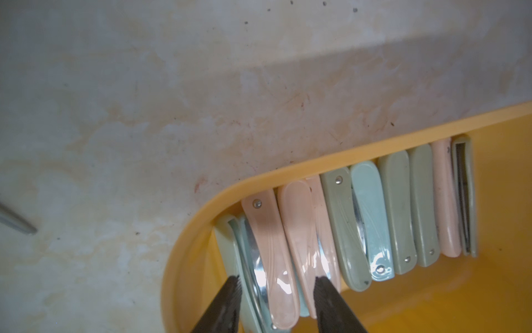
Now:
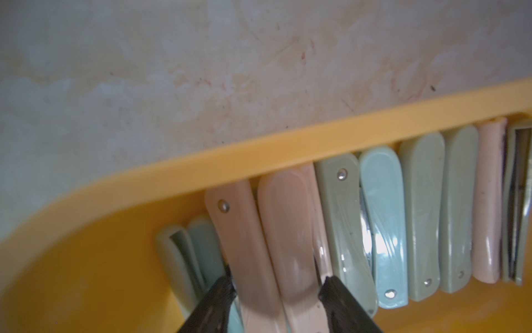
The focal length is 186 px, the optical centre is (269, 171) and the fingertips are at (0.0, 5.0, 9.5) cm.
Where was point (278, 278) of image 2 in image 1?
[292, 255]
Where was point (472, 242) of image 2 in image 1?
[437, 227]
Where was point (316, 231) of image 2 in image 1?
[321, 220]
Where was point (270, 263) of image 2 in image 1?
[286, 243]
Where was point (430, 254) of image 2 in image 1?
[407, 237]
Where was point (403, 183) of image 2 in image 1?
[382, 184]
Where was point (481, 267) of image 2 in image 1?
[445, 245]
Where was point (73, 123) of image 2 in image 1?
[147, 151]
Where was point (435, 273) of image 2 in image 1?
[413, 251]
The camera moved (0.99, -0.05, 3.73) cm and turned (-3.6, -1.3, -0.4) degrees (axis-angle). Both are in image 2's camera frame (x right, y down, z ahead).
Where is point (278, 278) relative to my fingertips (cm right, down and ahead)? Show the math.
In image 1: (292, 255)
Lens distortion: small
Without the rotation = (292, 255) rotated by (3.6, 1.3, 0.4) degrees = (295, 242)
Parallax in y = 242 - 278 = -36 px
Pixels from centre = 242 - 171 = 71 px
Depth = (focal length · move down - pixels from centre · move ahead) / parallax = (186 · (-0.05) - 71 · 3.73) / (-36) = (-9.3 - 264.83) / (-36) = -274.13 / (-36) = 7.6 cm
Right of the camera ≈ 0.4 cm
Down from the camera ≈ 4.1 cm
From the fingertips = (right, down, depth) - fingertips = (0.4, 4.1, 7.6) - (0.0, 5.0, 9.5) = (0.4, -0.9, -1.9) cm
Is that point where the fingertips would close? maybe
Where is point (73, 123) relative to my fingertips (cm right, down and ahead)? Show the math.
In image 1: (147, 151)
Lens distortion: small
Without the rotation = (147, 151) rotated by (3.6, 1.3, 0.4) degrees = (152, 139)
Parallax in x = 152 - 73 = 79 px
Pixels from centre = 152 - 269 = -117 px
Depth = (focal length · move right - pixels from centre · move ahead) / parallax = (186 · 0.99 - (-117) · 3.73) / 79 = (184.14 - (-436.41)) / 79 = 620.55 / 79 = 7.9 cm
Right of the camera = (x - centre x) · depth / focal length = (73 - 269) · 7.9 / 186 = -8.3 cm
Down from the camera = (y - centre y) · depth / focal length = (123 - 171) · 7.9 / 186 = -2.0 cm
From the fingertips = (right, down, depth) - fingertips = (-8.3, -2.0, 7.9) - (0.0, 5.0, 9.5) = (-8.3, -7.0, -1.6) cm
Is that point where the fingertips would close? no
